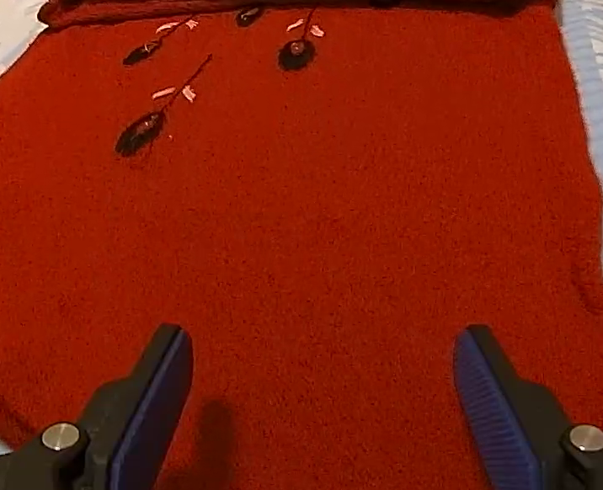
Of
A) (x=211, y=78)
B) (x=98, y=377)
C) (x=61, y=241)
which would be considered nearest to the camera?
(x=98, y=377)

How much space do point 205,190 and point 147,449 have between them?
0.417 feet

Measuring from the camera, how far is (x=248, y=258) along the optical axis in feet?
0.57

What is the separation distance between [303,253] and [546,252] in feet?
0.26

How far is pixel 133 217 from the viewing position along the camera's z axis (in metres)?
0.19

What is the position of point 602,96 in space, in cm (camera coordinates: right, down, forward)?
(14.4, -6.9, 20.9)

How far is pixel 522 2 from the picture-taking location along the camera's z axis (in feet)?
0.86

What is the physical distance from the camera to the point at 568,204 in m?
0.16

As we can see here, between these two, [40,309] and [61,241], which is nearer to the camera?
[40,309]

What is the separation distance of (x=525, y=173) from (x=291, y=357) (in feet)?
0.35

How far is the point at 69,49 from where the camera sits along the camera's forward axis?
1.011 feet

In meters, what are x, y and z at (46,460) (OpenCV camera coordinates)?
(-0.040, 0.035, 0.069)

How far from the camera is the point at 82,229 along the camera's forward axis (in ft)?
0.64

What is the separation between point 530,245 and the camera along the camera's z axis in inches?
6.14

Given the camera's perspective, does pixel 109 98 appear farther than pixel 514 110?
Yes

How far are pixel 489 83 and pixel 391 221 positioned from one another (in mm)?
97

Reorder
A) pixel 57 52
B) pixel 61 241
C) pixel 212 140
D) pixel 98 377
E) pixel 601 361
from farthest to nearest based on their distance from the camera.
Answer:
1. pixel 57 52
2. pixel 212 140
3. pixel 61 241
4. pixel 98 377
5. pixel 601 361

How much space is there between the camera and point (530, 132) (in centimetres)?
19.1

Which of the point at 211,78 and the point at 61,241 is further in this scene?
the point at 211,78

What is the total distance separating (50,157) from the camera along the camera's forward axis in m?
0.23

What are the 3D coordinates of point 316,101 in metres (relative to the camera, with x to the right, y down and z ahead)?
(0.006, -0.065, 0.226)

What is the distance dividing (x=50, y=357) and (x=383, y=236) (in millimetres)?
119

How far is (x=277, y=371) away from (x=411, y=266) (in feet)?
0.17
